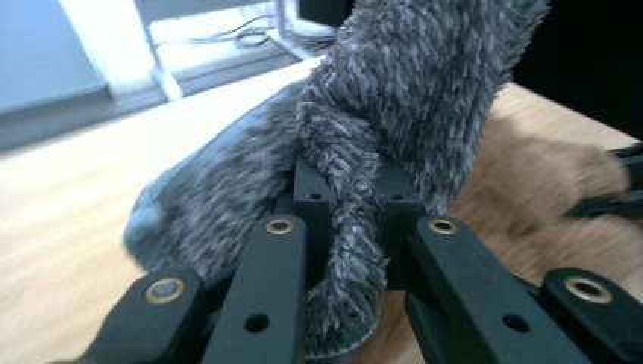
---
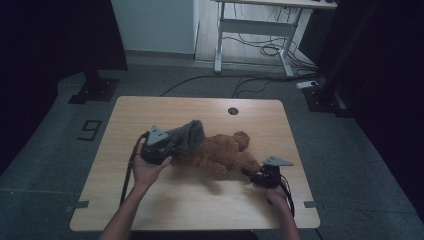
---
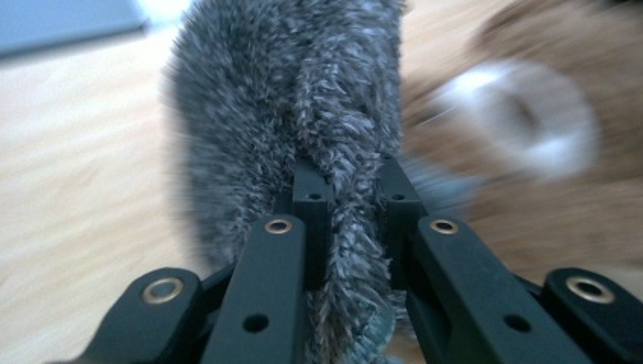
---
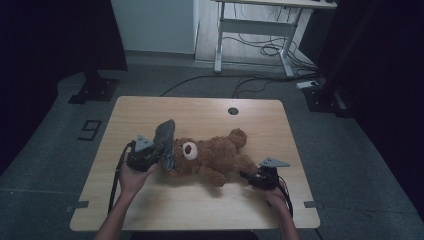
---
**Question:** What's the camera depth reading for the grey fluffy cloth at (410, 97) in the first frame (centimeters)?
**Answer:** 10.2

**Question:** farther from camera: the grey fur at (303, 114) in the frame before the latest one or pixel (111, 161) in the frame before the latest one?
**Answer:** pixel (111, 161) in the frame before the latest one

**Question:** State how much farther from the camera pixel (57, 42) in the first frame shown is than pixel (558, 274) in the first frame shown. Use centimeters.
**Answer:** 132.0

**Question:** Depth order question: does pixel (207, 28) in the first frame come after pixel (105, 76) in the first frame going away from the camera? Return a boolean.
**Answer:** true

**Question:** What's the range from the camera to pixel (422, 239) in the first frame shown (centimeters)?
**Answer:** 7.3

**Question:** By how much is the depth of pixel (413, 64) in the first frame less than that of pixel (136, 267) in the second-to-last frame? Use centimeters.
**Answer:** 10.4

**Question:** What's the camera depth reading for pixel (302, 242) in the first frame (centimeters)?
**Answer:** 7.2

